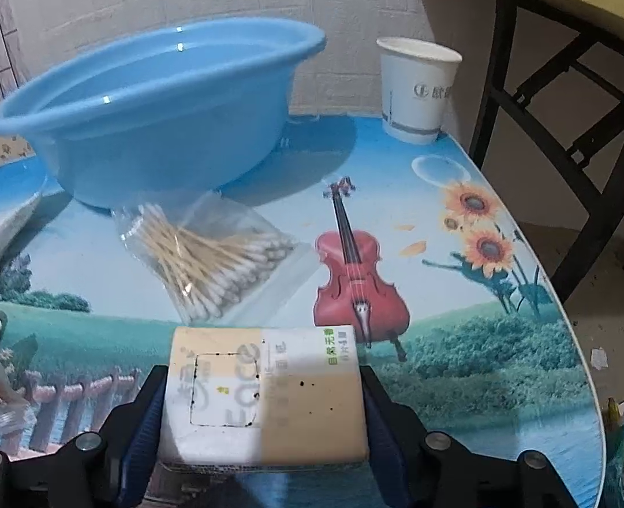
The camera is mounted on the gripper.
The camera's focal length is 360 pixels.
nearer to lens (the white paper cup seen at (415, 84) / the tissue pack seen at (261, 392)) = tissue pack
nearer to lens (the surface at (193, 379) / the counter seen at (462, 345)) = surface at (193, 379)
nearer to lens (the blue plastic basin seen at (157, 112) / the surface at (414, 259)) = blue plastic basin seen at (157, 112)
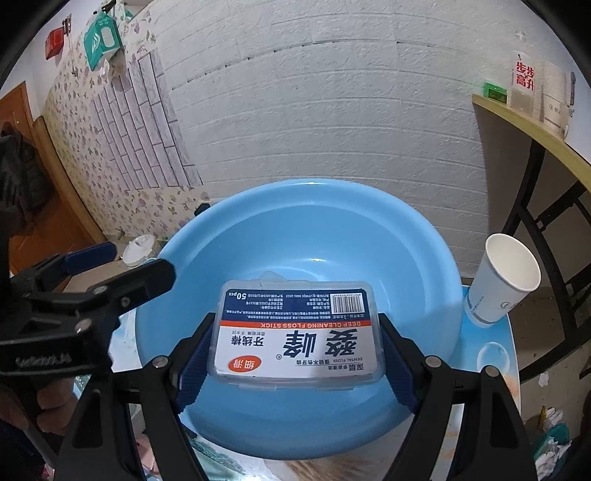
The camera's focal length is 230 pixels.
nearer to lens (the surface at (461, 371) / the surface at (342, 346)) = surface at (461, 371)
nearer to lens (the surface at (111, 246) / the surface at (221, 181)) = surface at (111, 246)
nearer to lens (the surface at (385, 143) / the surface at (457, 291)) = surface at (457, 291)
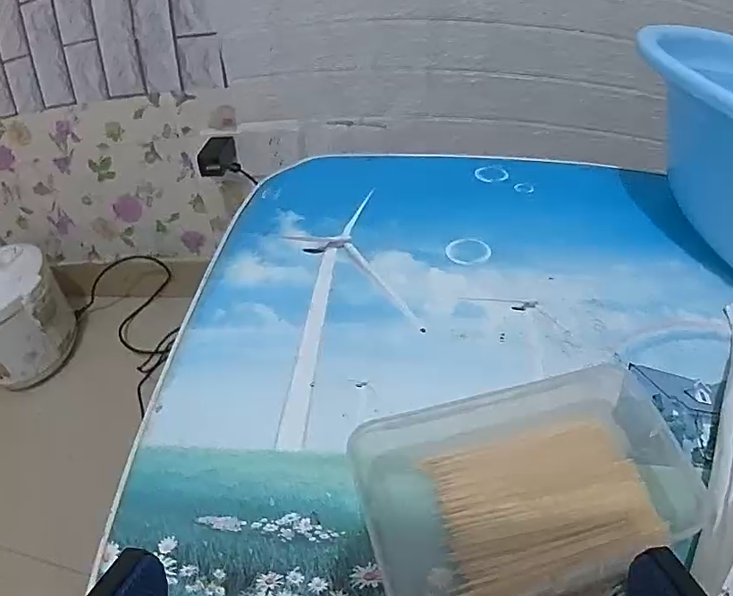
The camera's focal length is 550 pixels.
nearer to lens (the surface at (542, 437) / the surface at (109, 105)) = surface at (542, 437)
nearer to lens (the surface at (116, 517) / the surface at (676, 388)) = surface at (116, 517)
nearer to lens (the surface at (108, 465) / the surface at (76, 310)) = surface at (108, 465)
